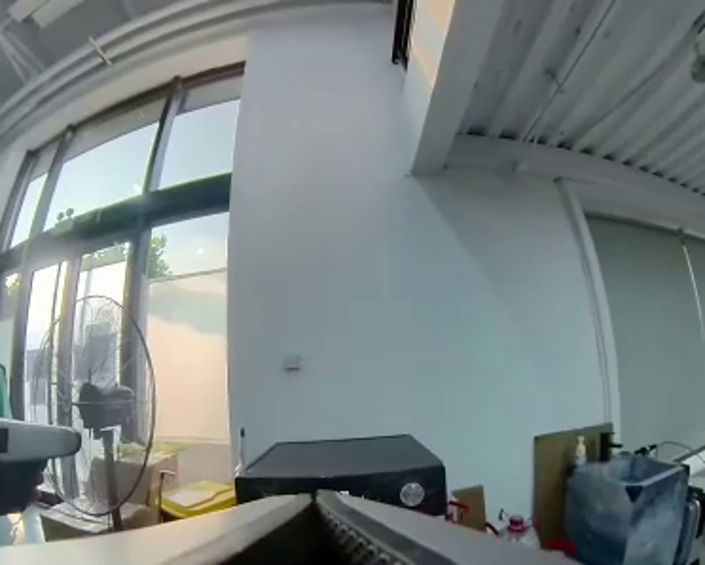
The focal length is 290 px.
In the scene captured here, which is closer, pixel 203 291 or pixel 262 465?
pixel 262 465

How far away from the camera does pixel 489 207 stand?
188.2 centimetres

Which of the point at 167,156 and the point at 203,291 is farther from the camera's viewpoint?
the point at 167,156

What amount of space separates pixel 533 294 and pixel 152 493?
252.5cm

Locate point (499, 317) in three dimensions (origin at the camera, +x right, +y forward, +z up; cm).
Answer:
(87.3, 161.8, -17.7)

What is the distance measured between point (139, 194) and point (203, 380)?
1836mm

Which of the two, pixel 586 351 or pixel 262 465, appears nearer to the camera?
pixel 262 465

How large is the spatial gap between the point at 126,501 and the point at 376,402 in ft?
5.06

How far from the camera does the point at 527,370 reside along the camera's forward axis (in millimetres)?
1512

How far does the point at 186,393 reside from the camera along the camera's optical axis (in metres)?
1.72

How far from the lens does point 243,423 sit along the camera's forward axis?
1362mm

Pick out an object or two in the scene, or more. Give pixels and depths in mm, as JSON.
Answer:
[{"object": "machine", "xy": [343, 469], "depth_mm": 683}]

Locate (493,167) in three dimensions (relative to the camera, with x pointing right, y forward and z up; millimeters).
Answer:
(996, 1982, 844)

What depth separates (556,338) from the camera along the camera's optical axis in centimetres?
159.0

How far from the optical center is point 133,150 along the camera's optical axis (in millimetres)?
2529

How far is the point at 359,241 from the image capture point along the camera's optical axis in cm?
175.3

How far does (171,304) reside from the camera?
6.457 ft

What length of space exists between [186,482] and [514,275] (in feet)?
8.56
